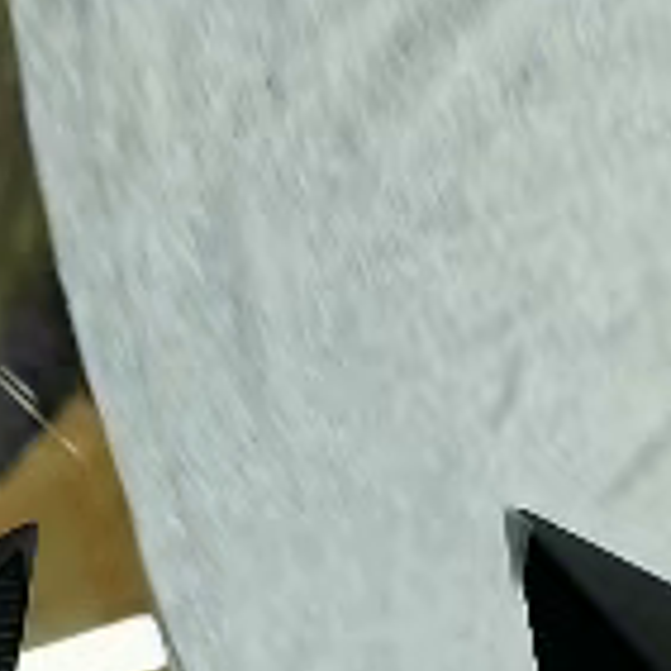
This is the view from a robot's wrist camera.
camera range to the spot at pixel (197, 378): 309 mm.
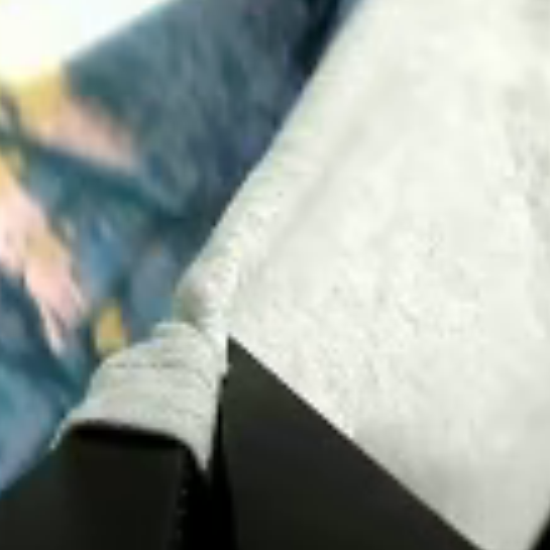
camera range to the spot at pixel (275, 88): 862 mm.
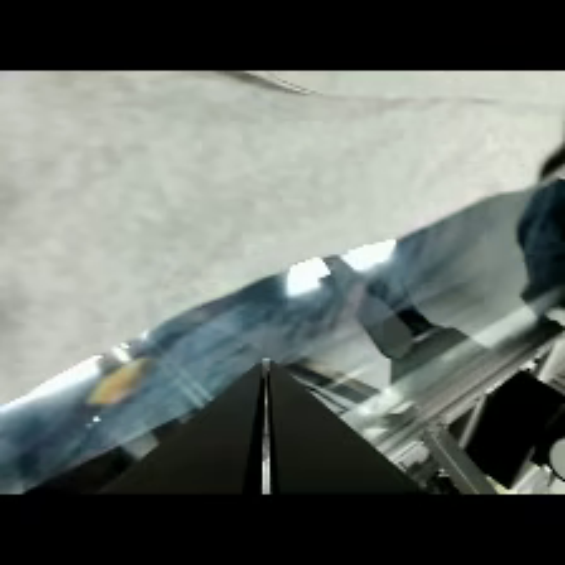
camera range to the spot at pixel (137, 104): 211 mm.
